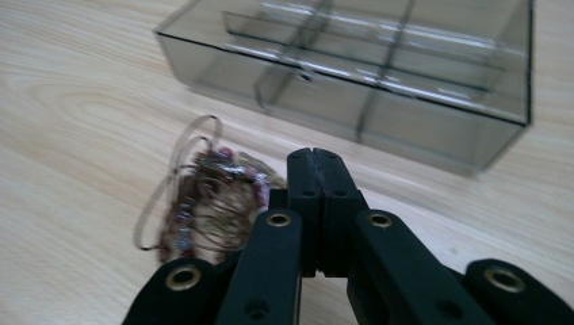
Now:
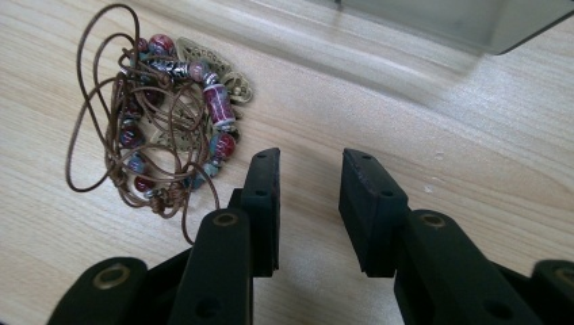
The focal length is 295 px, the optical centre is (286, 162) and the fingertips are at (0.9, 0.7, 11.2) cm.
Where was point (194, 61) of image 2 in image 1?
[249, 165]
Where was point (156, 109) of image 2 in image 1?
[212, 197]
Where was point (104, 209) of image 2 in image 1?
[137, 283]
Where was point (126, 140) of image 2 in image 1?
[181, 219]
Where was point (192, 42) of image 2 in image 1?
[248, 154]
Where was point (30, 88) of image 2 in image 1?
[110, 179]
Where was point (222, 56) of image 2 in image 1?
[270, 165]
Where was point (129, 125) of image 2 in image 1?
[186, 208]
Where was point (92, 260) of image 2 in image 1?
out of view
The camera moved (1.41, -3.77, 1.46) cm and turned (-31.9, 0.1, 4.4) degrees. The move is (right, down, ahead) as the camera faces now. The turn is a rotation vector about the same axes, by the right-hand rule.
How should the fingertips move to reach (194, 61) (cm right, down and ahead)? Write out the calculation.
In image 1: (249, 165)
Lens distortion: small
Without the rotation = (249, 165) rotated by (31.9, -0.1, -4.4) degrees = (235, -14)
Shift in y = -14 - 61 = -75 px
Pixels from centre = -14 - 162 = -176 px
Depth = (focal length * move down - pixels from centre * move ahead) / shift = (295 * (-3.77) - (-176) * 1.46) / (-75) = (-1112.15 - (-256.96)) / (-75) = -855.19 / (-75) = 11.4 cm
Right of the camera = (x - centre x) * depth / focal length = (194 - 286) * 11.4 / 295 = -3.6 cm
Down from the camera = (y - centre y) * depth / focal length = (61 - 162) * 11.4 / 295 = -3.9 cm
Offset = (right, down, depth) - fingertips = (-3.6, -3.9, 11.4) - (0.9, 0.7, 11.2) = (-4.5, -4.6, 0.2) cm
Between the fingers? no
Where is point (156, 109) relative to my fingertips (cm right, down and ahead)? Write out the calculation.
In image 1: (212, 197)
Lens distortion: small
Without the rotation = (212, 197) rotated by (31.9, -0.1, -4.4) degrees = (201, 30)
Shift in y = 30 - 109 = -79 px
Pixels from centre = 30 - 162 = -132 px
Depth = (focal length * move down - pixels from centre * move ahead) / shift = (295 * (-3.77) - (-132) * 1.46) / (-79) = (-1112.15 - (-192.72)) / (-79) = -919.43 / (-79) = 11.6 cm
Right of the camera = (x - centre x) * depth / focal length = (156 - 286) * 11.6 / 295 = -5.1 cm
Down from the camera = (y - centre y) * depth / focal length = (109 - 162) * 11.6 / 295 = -2.1 cm
Offset = (right, down, depth) - fingertips = (-5.1, -2.1, 11.6) - (0.9, 0.7, 11.2) = (-6.0, -2.8, 0.4) cm
Between the fingers? no
